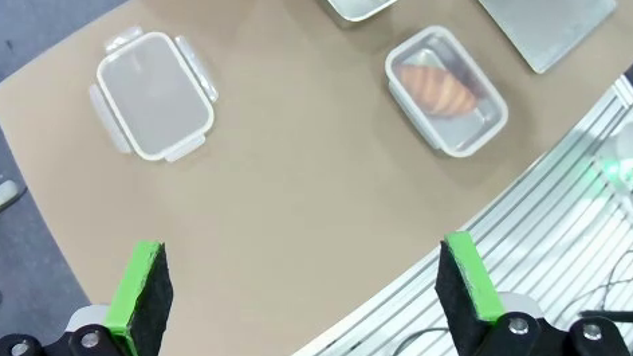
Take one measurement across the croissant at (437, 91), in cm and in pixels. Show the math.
Actual size ≈ 12.0 cm
Edges: (407, 64), (463, 115)
Size in the image = √((463 − 407)² + (115 − 64)²) = 76 px
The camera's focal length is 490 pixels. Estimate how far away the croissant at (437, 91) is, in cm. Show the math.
Distance = focal length × actual size ÷ size in the image = 490 × 12.0 ÷ 76 = 77.4 cm
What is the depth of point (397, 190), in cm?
70.9
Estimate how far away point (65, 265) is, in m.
1.406
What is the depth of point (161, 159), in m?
0.686
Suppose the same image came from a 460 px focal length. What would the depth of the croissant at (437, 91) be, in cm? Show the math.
Distance = focal length × actual size ÷ size in the image = 460 × 12.0 ÷ 76 = 72.6 cm
